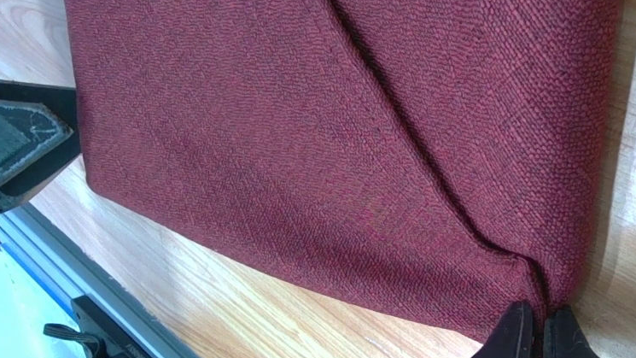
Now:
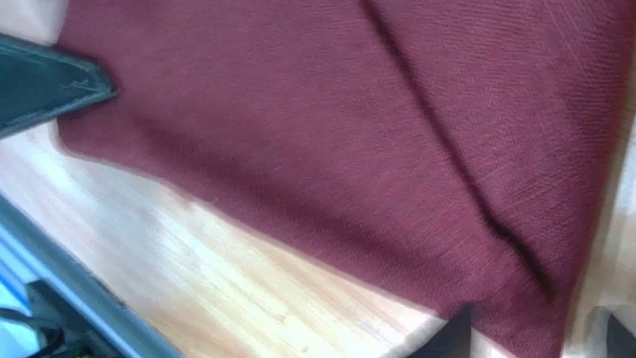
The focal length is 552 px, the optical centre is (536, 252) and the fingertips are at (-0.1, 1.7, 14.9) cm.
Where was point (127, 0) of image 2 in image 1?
[109, 19]
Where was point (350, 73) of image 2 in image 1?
[328, 90]
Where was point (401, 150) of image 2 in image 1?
[387, 174]
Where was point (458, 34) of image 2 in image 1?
[423, 39]
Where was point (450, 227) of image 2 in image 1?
[451, 246]
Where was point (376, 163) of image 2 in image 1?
[365, 187]
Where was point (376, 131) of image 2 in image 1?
[359, 153]
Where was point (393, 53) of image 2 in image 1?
[367, 65]
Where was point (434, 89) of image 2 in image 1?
[411, 100]
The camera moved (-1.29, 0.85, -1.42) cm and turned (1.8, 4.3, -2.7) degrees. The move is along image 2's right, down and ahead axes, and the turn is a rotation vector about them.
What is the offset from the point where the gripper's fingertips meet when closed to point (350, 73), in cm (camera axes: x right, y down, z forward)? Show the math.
Same point in image 1: (328, 90)
Lens distortion: small
Corrected for the turn = (328, 90) rotated by (-1.8, -4.3, 2.7) degrees = (289, 93)
Parallax in x = 289 - 350 = -61 px
Pixels from centre = 289 - 536 = -247 px
Depth = (focal length * move right - pixels from centre * move ahead) / parallax = (552 * (-1.29) - (-247) * (-1.42)) / (-61) = (-712.08 - 350.74) / (-61) = -1062.82 / (-61) = 17.4 cm
Right of the camera = (x - centre x) * depth / focal length = (350 - 536) * 17.4 / 552 = -5.9 cm
Down from the camera = (y - centre y) * depth / focal length = (73 - 252) * 17.4 / 552 = -5.6 cm
From the fingertips = (right, down, depth) - fingertips = (-5.9, -5.6, 17.4) - (-0.1, 1.7, 14.9) = (-5.8, -7.3, 2.5) cm
Would the fingertips close on that exact spot? no
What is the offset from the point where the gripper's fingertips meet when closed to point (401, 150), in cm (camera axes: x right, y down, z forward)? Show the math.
Same point in image 1: (387, 174)
Lens distortion: small
Corrected for the turn = (387, 174) rotated by (-1.8, -4.3, 2.7) degrees = (346, 182)
Parallax in x = 346 - 401 = -55 px
Pixels from centre = 346 - 536 = -190 px
Depth = (focal length * move right - pixels from centre * move ahead) / parallax = (552 * (-1.29) - (-190) * (-1.42)) / (-55) = (-712.08 - 269.8) / (-55) = -981.88 / (-55) = 17.9 cm
Right of the camera = (x - centre x) * depth / focal length = (401 - 536) * 17.9 / 552 = -4.4 cm
Down from the camera = (y - centre y) * depth / focal length = (150 - 252) * 17.9 / 552 = -3.3 cm
From the fingertips = (right, down, depth) - fingertips = (-4.4, -3.3, 17.9) - (-0.1, 1.7, 14.9) = (-4.3, -5.0, 3.0) cm
Would the fingertips close on that exact spot? no
